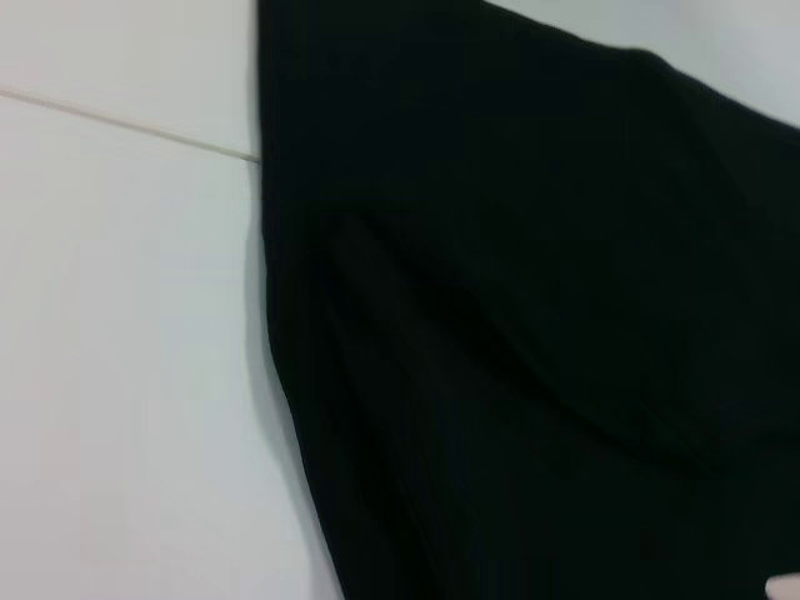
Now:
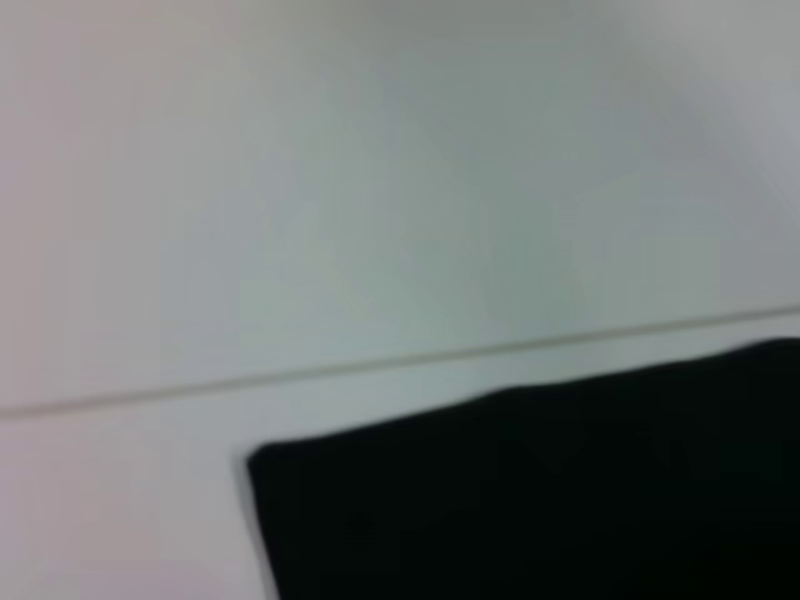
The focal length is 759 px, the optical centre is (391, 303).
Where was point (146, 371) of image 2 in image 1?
[193, 122]
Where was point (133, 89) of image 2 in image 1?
out of view
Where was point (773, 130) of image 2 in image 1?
out of view
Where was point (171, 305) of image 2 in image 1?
[230, 79]
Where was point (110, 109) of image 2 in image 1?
out of view
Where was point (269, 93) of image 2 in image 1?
out of view
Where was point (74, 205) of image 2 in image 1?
out of view
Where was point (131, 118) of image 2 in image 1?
out of view
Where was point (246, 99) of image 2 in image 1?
out of view
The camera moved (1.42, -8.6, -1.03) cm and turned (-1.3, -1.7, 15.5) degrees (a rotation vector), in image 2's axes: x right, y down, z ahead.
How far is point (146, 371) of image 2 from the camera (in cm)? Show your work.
Same point in image 1: (193, 122)
Lens distortion: small
Corrected for the turn = (193, 122) rotated by (1.3, 1.7, -15.5) degrees = (173, 162)
Disparity in y = 162 - 371 = -209 px
Pixels from centre = 162 - 303 = -141 px
Depth = (focal length · move down - pixels from centre · move ahead) / disparity = (759 · (-8.6) - (-141) · (-1.03)) / (-209) = (-6527.4 - 145.23) / (-209) = -6672.63 / (-209) = 31.9 cm
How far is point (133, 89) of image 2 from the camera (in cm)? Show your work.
Same point in image 1: out of view, so can't triangulate
Depth ≈ 45.1 cm
